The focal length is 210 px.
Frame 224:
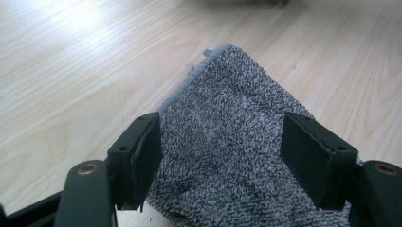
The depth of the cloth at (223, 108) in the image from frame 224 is one hundred forty-one millimetres.
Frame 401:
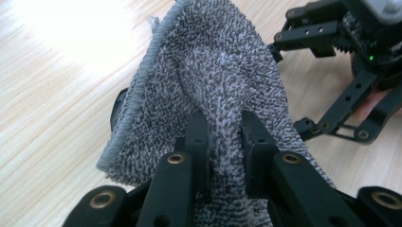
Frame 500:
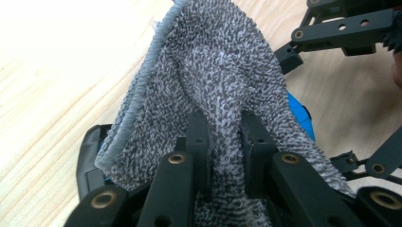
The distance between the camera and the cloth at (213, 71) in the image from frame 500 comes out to ninety-one millimetres.
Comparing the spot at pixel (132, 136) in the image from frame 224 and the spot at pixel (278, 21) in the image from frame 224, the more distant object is the spot at pixel (278, 21) in the image from frame 224.
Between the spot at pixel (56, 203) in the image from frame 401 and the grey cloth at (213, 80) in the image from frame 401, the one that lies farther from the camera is the spot at pixel (56, 203) in the image from frame 401.
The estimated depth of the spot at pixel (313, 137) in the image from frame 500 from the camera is one hundred thirty-eight millimetres.
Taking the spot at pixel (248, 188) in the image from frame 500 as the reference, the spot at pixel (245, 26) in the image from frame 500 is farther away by twenty-four millimetres.
